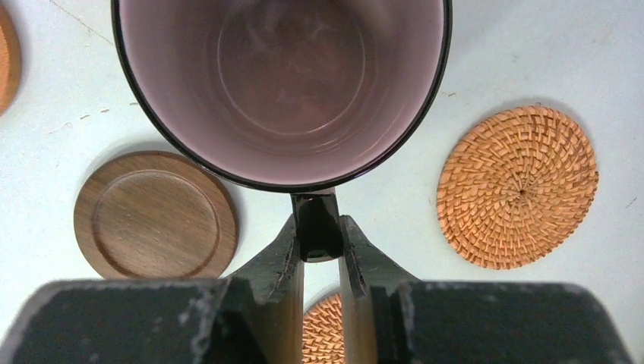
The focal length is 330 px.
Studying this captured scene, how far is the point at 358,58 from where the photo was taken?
0.143 metres

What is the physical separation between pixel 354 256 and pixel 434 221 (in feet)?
0.434

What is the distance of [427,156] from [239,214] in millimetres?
118

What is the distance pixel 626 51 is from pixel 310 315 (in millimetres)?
253

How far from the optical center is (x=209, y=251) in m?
0.192

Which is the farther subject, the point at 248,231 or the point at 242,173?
the point at 248,231

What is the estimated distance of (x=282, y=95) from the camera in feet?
0.471

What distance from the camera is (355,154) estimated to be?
9.8 cm

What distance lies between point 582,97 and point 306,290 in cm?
21.0

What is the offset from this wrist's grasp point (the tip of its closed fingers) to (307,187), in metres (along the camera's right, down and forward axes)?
(-0.004, -0.016, -0.057)

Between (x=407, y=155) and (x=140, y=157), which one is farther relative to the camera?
(x=407, y=155)

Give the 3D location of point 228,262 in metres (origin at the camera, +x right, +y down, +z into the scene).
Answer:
(-0.058, 0.047, 0.196)

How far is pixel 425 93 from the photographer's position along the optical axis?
9.0 cm

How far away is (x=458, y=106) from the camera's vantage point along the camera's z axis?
19.2 centimetres

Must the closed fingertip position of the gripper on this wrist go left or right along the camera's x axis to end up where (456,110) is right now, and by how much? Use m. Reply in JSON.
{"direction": "right", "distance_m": 0.079}

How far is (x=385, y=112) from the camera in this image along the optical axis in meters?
0.107

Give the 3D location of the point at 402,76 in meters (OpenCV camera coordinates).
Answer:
(0.025, -0.035, 0.105)

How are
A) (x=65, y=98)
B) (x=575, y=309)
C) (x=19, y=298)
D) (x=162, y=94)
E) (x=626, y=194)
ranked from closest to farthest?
1. (x=575, y=309)
2. (x=162, y=94)
3. (x=65, y=98)
4. (x=19, y=298)
5. (x=626, y=194)

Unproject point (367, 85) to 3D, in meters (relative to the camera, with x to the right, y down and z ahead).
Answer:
(0.018, -0.041, 0.137)

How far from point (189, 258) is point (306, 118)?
11.3 cm

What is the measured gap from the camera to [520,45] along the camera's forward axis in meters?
0.187

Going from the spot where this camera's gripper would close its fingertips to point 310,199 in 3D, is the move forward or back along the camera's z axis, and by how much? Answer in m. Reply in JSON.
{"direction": "back", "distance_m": 0.037}

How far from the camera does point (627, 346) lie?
256 millimetres

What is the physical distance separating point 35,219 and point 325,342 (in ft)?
0.622

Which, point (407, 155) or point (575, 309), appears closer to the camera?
point (575, 309)

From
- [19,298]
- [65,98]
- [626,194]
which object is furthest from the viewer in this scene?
[626,194]

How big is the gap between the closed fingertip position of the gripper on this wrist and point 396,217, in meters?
0.073
